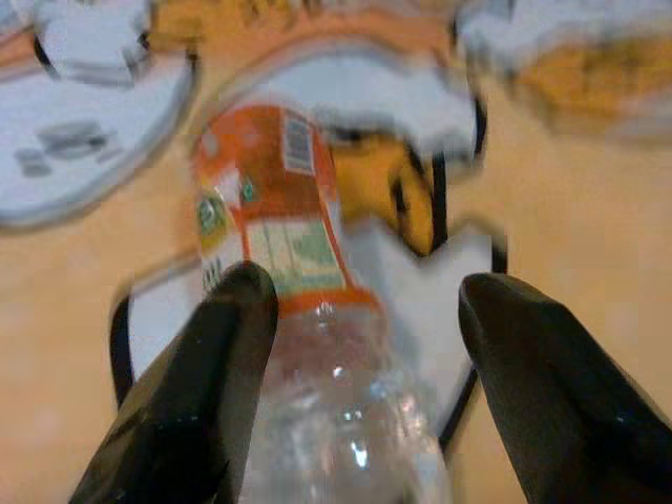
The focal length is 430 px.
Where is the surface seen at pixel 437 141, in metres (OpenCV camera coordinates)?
(0.049, -0.052, 0.202)

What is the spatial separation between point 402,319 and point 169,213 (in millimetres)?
104

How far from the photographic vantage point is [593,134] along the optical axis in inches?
8.02

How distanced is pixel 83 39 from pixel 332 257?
0.295 m

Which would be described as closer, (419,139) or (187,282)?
(187,282)

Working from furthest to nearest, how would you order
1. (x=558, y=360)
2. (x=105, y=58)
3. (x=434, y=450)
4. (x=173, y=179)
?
(x=105, y=58) → (x=173, y=179) → (x=434, y=450) → (x=558, y=360)

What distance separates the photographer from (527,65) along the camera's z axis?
24.9 centimetres

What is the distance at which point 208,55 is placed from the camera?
0.890ft

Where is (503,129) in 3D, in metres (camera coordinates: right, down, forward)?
(0.083, -0.059, 0.208)

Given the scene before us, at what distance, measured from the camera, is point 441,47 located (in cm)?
26.5

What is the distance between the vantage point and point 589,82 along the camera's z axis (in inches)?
9.22

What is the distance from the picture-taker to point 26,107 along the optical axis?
0.240m

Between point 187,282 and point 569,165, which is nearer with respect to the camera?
point 187,282

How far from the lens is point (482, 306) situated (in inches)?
3.78

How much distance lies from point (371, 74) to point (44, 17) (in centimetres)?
27.7

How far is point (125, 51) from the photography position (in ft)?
0.928

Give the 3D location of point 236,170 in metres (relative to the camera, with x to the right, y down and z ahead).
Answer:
(-0.033, -0.026, 0.141)

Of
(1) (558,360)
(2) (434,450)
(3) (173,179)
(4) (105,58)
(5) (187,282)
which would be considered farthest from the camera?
(4) (105,58)

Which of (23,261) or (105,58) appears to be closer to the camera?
(23,261)

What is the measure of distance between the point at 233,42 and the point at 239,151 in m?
0.177

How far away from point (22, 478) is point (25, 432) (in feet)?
0.041

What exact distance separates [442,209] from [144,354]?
12.2 centimetres

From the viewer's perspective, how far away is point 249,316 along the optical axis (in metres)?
0.080
